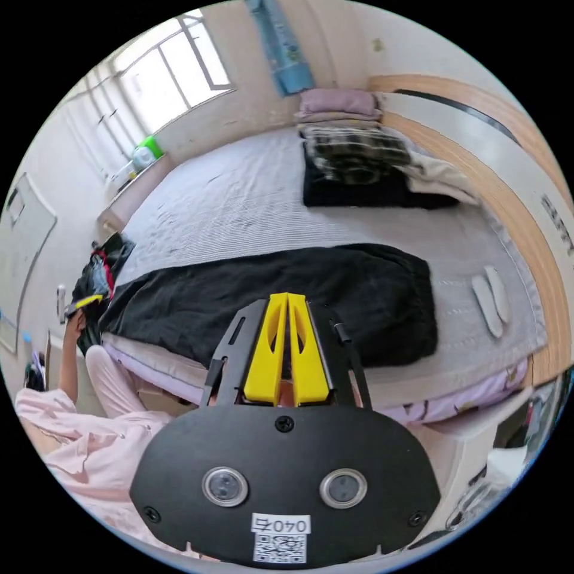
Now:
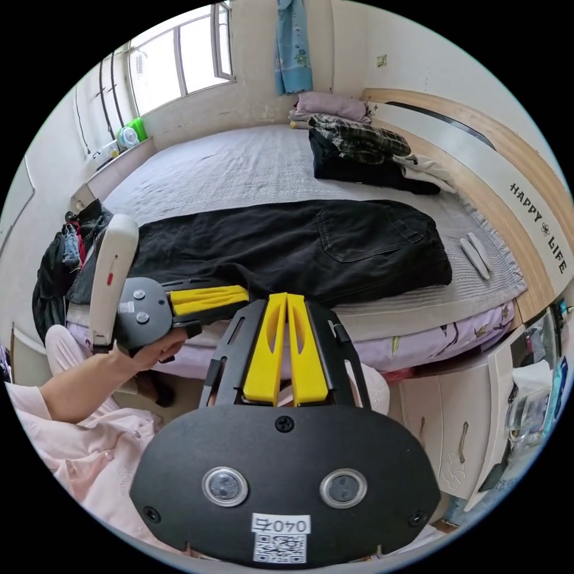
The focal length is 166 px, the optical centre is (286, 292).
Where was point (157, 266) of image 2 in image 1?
[160, 314]
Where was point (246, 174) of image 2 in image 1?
[240, 206]
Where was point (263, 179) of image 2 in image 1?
[253, 213]
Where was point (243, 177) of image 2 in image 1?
[237, 210]
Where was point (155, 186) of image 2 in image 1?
[167, 215]
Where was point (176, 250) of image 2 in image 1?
[173, 301]
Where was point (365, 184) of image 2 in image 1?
[361, 208]
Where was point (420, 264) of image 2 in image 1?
[372, 346]
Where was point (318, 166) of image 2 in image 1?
[307, 191]
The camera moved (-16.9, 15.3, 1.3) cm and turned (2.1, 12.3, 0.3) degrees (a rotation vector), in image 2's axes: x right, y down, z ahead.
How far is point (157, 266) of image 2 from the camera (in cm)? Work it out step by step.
Same point in image 1: (160, 314)
Lens distortion: too large to triangulate
Estimated depth: about 33.5 cm
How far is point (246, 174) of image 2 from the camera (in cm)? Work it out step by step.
Same point in image 1: (240, 206)
Lens distortion: too large to triangulate
Estimated depth: about 59.7 cm
